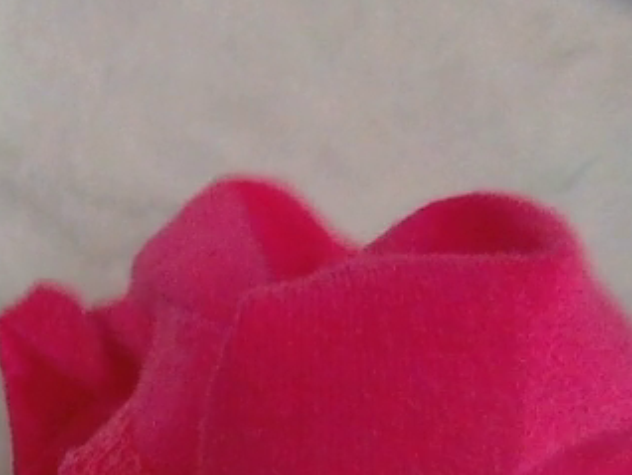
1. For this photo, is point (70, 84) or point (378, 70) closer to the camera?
point (70, 84)
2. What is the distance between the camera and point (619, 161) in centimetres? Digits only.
50.4
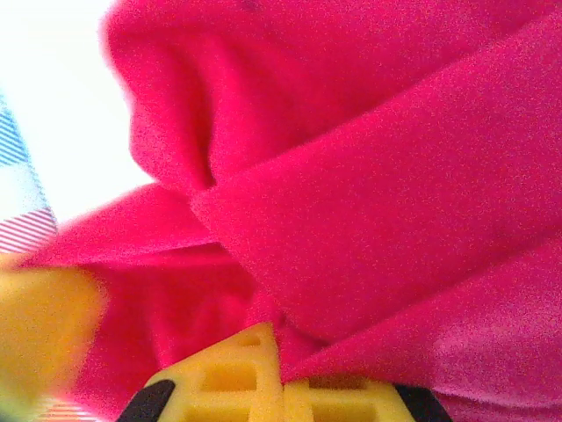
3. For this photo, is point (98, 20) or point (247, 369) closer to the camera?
point (247, 369)
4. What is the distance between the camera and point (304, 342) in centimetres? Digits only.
8.0
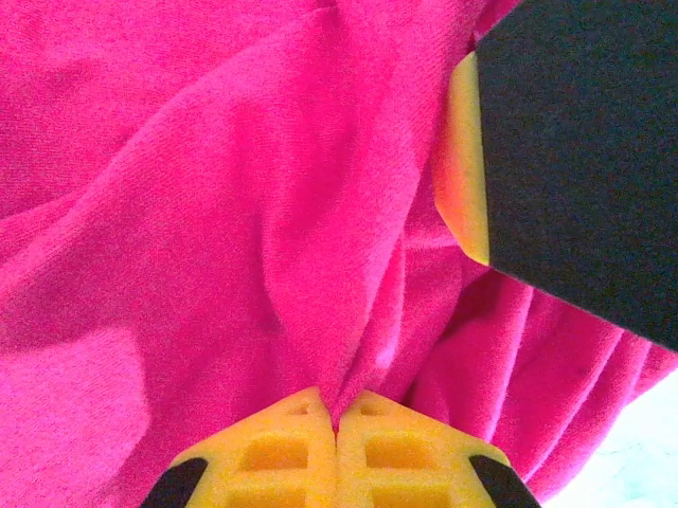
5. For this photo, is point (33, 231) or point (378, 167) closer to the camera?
point (378, 167)
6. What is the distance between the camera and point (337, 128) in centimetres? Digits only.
10.5
